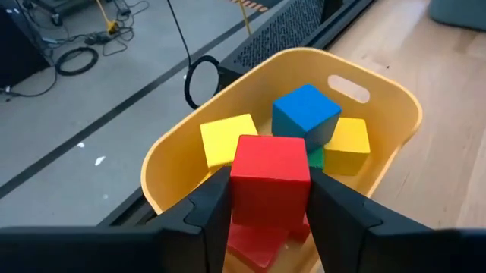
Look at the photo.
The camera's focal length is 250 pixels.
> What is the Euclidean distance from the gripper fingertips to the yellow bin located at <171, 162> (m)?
It's 0.061 meters.
